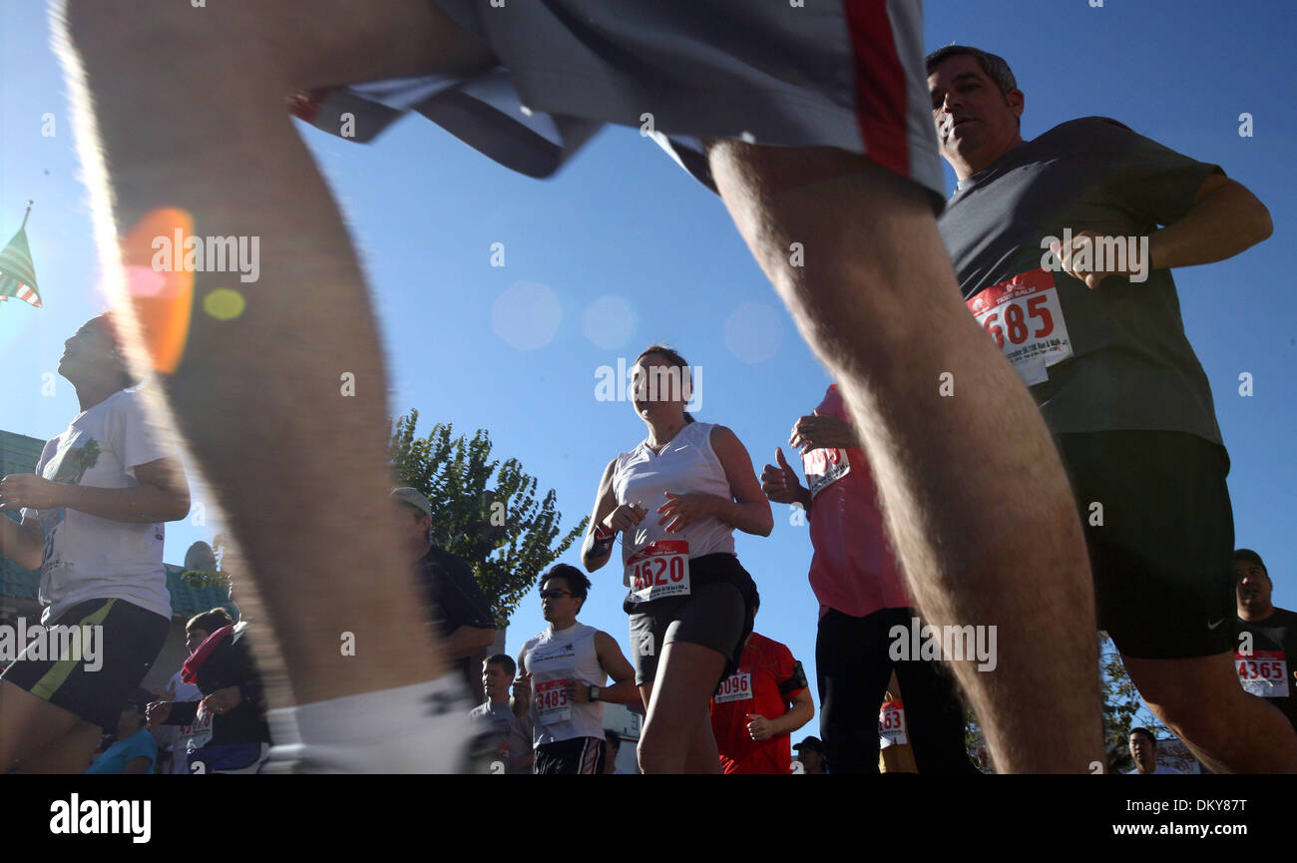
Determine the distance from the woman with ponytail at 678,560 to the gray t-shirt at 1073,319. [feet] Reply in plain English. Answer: Straight-line distance, the woman with ponytail at 678,560 to the gray t-shirt at 1073,319: 4.4 feet.
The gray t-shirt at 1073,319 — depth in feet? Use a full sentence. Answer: The image puts the gray t-shirt at 1073,319 at a depth of 7.1 feet.
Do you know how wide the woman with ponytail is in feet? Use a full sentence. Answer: From the image, the width of the woman with ponytail is estimated at 1.6 feet.
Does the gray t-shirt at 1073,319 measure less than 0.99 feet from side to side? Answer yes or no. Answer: No
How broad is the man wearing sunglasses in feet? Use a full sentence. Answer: The span of the man wearing sunglasses from edge to edge is 1.6 feet.
